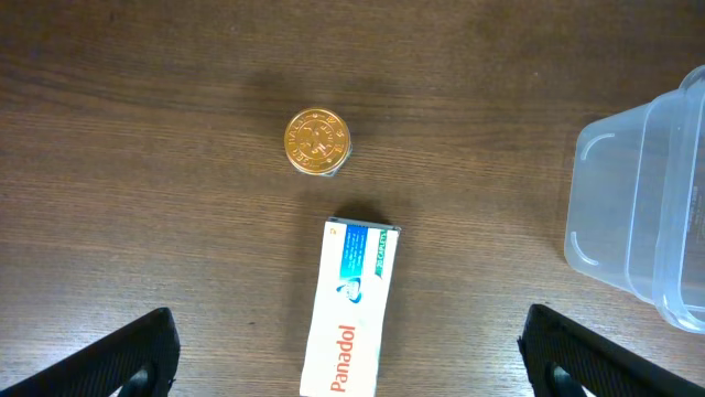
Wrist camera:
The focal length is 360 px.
Suppose the image were accidentally flipped left-to-right. On which side of centre would the container at (635, 227) then be, left or right?
left
Suppose you stand behind the camera facing the same way. Which shoulder, right or left, is the container at (635, 227) closer to?
right
